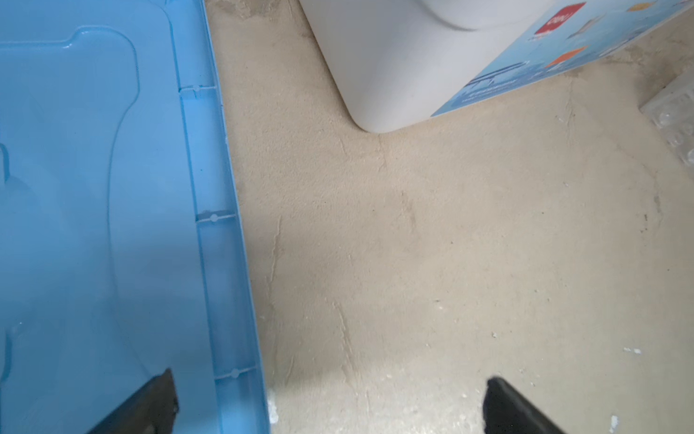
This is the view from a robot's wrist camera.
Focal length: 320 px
Range to the spot at pixel (529, 373)? Reply in plain English.
Answer:
In camera coordinates, the spot at pixel (529, 373) has a depth of 21.0 cm.
What's the camera's distance to the spot at pixel (240, 254)? Reply in plain English.
Answer:
The range from the camera to the spot at pixel (240, 254) is 17.0 cm.
Length of the straight line joining the spot at pixel (557, 35) and the spot at pixel (86, 233)? Reply in plain English.
Answer:
The Euclidean distance from the spot at pixel (557, 35) to the spot at pixel (86, 233) measures 25.5 cm.
Can you tell me which is farther away, the spot at pixel (71, 372) or the spot at pixel (515, 209)? Reply in plain English.
Answer:
Comparing how far the spot at pixel (71, 372) and the spot at pixel (515, 209) are from the camera, the farther is the spot at pixel (515, 209).
If I'm looking through this camera, how far away is the spot at pixel (86, 233)? Reply in plain English.
Answer:
From the viewpoint of this photo, the spot at pixel (86, 233) is 15.4 cm away.
